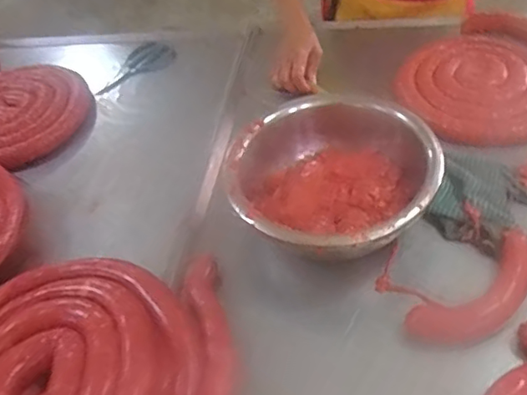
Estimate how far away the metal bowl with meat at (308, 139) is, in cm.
77.5
